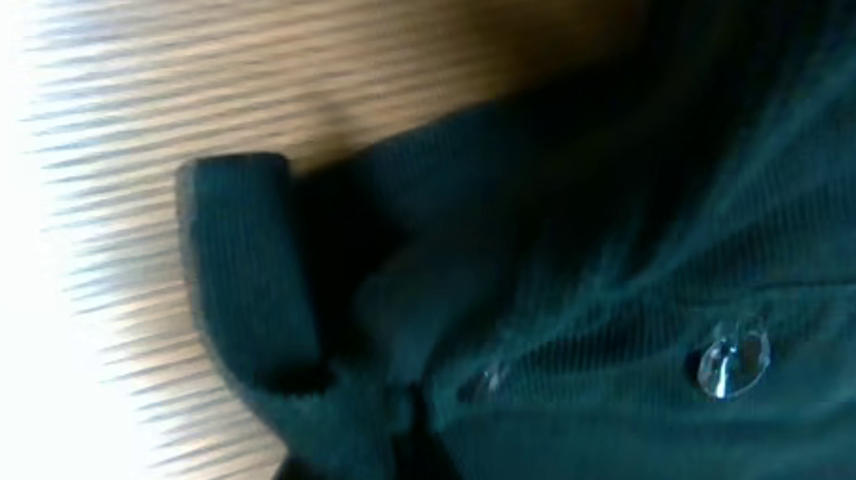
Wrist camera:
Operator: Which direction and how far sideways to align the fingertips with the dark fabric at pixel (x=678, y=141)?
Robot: right by 5.2 cm
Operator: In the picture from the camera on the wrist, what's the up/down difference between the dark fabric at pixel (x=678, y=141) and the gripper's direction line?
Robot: up by 3.5 cm
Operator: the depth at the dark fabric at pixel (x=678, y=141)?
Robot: about 10.4 cm
